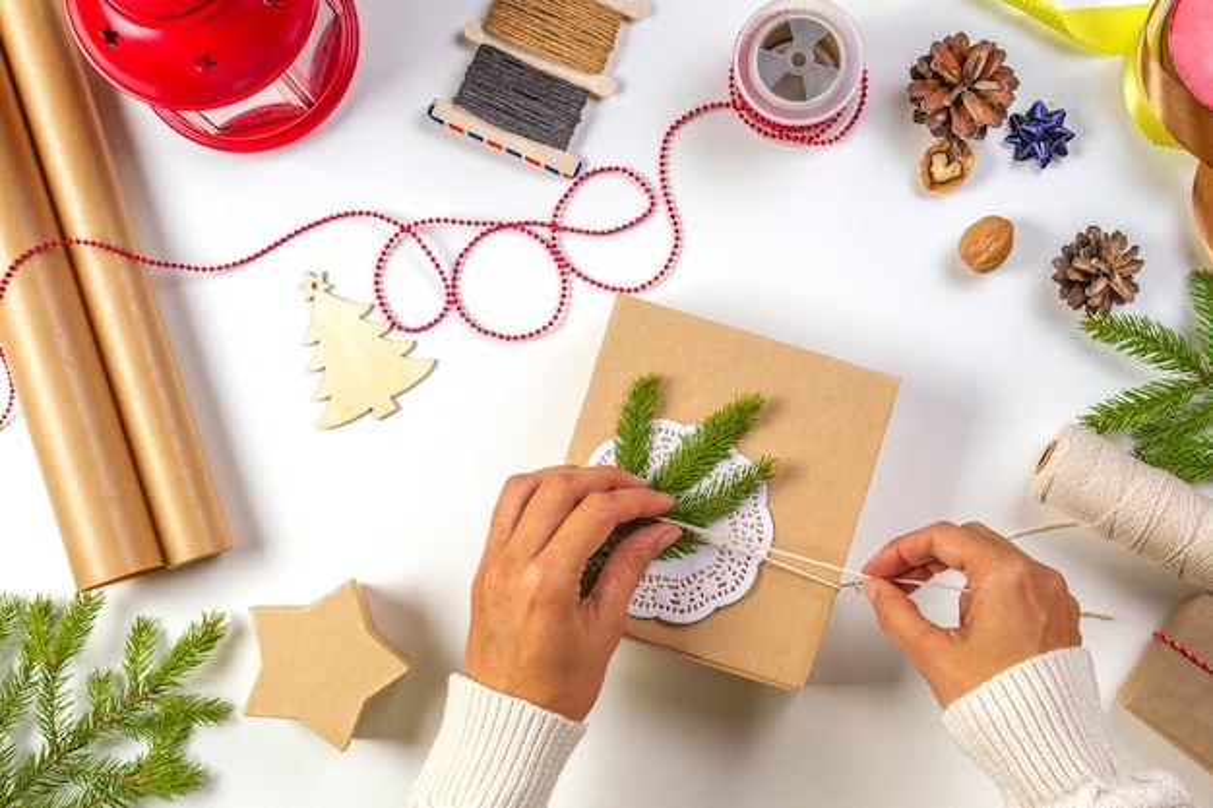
- Please work out how wide the green pine needle at (684, 467) is.
(a) 8.5 cm (b) 12.1 cm
- (a)
- Tell me the width of the spool of white twine at (1128, 502) in the real world.
(a) 5.0 cm (b) 10.1 cm (c) 40.5 cm (d) 20.2 cm
- (a)
- Tell me how long the white paper doily is, end to end.
(a) 10.9 cm (b) 5.6 cm
- (a)
- For a 10 cm opening, is the kraft paper box lid at (801, 491) narrow enough?
(a) No (b) Yes
- (a)
- What does the wooden star ornament at (322, 663) measure across?
(a) 15.0 cm (b) 8.8 cm (c) 43.4 cm (d) 25.6 cm
- (b)
- How much length does the green pine needle at (684, 467) have?
(a) 5.3 cm (b) 3.2 cm (c) 14.9 cm (d) 8.9 cm
- (c)
